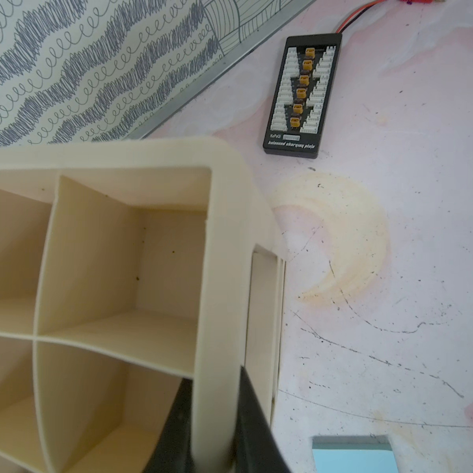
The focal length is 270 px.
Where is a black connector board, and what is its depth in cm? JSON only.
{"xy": [310, 54], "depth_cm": 33.2}
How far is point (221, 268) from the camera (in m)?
0.072
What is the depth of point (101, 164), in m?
0.088
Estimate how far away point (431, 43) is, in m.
0.300
